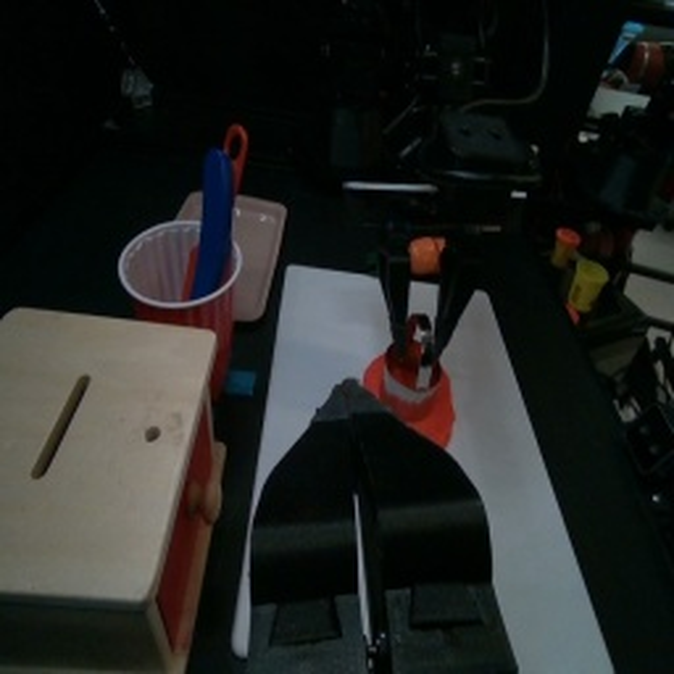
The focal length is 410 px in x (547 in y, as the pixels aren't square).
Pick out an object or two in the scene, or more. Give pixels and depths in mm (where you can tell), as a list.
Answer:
- cup [180, 264]: 395 mm
- dough [414, 396]

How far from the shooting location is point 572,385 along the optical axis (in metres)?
0.478

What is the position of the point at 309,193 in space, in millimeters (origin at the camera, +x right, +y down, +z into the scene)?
(-47, -180, 670)

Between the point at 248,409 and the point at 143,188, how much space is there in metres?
0.375

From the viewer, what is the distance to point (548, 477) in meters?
0.400

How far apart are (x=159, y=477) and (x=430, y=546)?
0.669 feet

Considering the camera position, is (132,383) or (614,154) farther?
(614,154)

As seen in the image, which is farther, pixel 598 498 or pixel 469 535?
pixel 598 498

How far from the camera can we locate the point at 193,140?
72.6cm

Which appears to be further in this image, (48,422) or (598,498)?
(598,498)

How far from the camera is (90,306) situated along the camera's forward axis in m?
0.467

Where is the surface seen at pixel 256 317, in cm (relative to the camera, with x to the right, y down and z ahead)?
(-9.3, -2.0, 47.4)

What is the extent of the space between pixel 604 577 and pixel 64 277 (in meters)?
0.608

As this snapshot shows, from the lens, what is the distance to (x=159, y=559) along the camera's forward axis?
0.209 m

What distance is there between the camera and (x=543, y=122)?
2.663 ft

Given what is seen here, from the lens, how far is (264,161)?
71.4 cm

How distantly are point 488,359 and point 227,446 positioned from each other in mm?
304

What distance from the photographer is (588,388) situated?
1.568ft
